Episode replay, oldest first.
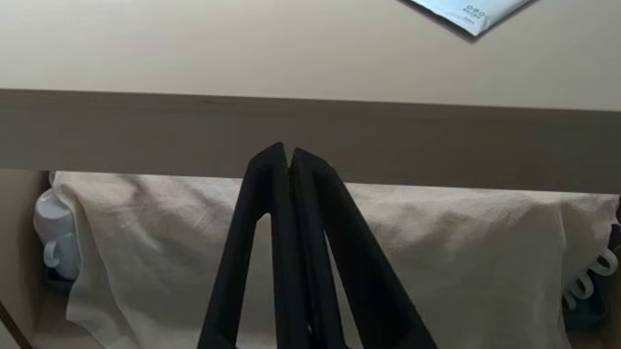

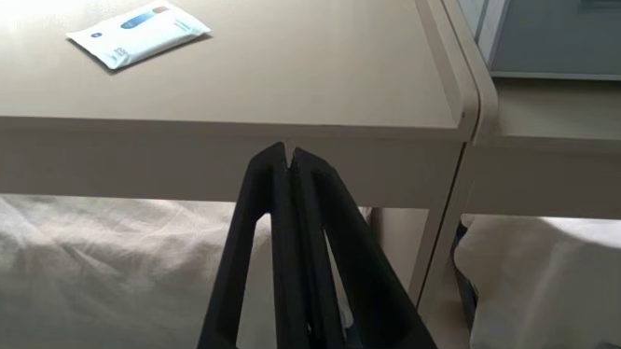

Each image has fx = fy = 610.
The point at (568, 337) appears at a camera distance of 87.7 centimetres.
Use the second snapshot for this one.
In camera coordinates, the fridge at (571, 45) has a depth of 56.2 centimetres.
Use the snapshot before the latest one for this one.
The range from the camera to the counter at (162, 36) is 48.2 centimetres.
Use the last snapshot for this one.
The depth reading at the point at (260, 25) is 66.1 centimetres.
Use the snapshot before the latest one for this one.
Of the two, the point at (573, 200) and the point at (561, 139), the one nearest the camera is the point at (561, 139).
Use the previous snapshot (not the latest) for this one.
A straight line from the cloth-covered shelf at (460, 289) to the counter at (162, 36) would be 51.7 centimetres long.
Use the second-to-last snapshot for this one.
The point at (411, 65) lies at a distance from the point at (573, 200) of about 38.9 centimetres.
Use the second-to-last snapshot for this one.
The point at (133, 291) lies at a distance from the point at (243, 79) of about 46.8 centimetres.
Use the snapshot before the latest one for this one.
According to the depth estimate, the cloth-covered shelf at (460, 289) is 80.4 centimetres from the camera.
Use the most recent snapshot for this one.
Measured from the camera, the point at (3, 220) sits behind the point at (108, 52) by 24.1 centimetres.
